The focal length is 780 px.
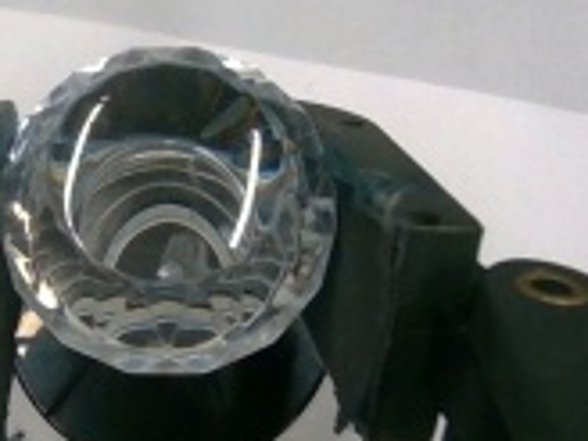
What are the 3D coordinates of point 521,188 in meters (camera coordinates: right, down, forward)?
(0.039, -0.006, 0.153)

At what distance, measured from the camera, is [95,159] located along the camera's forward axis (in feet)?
0.313

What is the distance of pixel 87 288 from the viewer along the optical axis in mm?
85

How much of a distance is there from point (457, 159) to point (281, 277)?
0.072 m

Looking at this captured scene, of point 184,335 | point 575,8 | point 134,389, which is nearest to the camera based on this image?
point 184,335

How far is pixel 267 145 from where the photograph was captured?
9.7 cm

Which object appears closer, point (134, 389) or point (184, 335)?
point (184, 335)

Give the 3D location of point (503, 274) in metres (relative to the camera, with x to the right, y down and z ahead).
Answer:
(0.020, 0.005, 0.085)

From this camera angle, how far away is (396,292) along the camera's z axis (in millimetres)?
84

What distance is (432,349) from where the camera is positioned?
0.088 metres

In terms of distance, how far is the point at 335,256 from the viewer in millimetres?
95

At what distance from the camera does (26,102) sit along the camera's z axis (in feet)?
0.476

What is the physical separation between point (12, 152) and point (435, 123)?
8.8cm

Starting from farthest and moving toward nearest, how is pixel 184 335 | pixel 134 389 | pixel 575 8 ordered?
pixel 575 8, pixel 134 389, pixel 184 335

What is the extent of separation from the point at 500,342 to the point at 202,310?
3.0cm

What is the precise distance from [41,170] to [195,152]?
0.020 meters

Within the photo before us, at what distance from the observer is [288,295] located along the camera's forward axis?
0.090 meters

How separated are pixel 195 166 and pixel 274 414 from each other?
0.044 meters

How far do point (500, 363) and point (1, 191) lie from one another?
0.055 meters

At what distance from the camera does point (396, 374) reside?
0.288 ft

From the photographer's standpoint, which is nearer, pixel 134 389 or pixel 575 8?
pixel 134 389

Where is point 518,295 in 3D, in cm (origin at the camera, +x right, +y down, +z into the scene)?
(2.1, 0.7, 8.2)
